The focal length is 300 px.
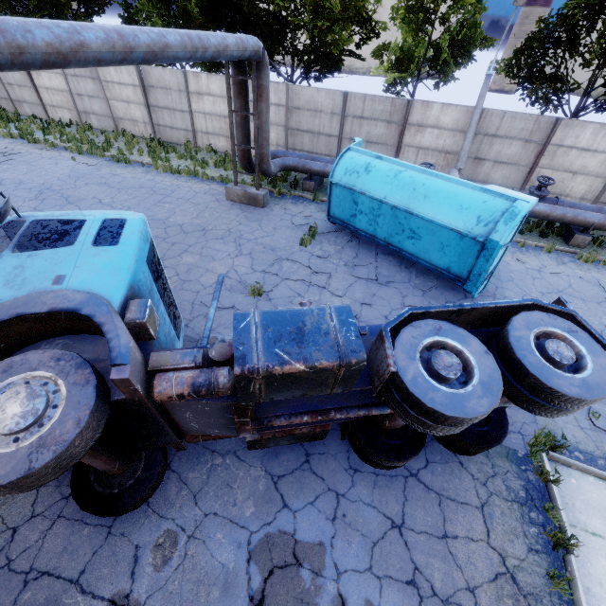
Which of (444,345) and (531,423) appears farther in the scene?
(531,423)

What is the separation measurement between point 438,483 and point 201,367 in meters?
4.40

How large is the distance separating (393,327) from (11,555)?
5959 mm

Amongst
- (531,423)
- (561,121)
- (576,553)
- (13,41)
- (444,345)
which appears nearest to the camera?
(444,345)

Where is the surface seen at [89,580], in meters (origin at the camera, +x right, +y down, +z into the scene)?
(-2.77, 3.60, 3.92)

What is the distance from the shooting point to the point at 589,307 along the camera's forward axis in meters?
9.01

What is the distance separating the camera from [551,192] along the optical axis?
13.5 meters

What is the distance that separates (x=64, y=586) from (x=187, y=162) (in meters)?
16.9

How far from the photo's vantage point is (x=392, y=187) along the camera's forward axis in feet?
29.0

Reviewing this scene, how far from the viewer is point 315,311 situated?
3.50 metres

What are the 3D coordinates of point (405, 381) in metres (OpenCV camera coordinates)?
(1.13, 0.86, 3.33)

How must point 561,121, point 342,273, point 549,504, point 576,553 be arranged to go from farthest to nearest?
point 561,121, point 342,273, point 549,504, point 576,553

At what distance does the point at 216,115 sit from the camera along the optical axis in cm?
1658

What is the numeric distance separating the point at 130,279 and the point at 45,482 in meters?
2.19

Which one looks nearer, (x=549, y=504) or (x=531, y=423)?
(x=549, y=504)

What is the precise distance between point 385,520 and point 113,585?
3.80 meters

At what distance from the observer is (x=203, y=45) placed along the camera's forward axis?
727 cm

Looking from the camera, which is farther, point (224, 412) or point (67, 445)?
point (224, 412)

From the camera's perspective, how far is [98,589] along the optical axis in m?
3.87

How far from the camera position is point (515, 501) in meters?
4.95

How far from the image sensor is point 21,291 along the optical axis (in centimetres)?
346

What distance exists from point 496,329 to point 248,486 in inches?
183

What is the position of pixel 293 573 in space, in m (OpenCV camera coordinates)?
(-0.13, 3.67, 4.11)
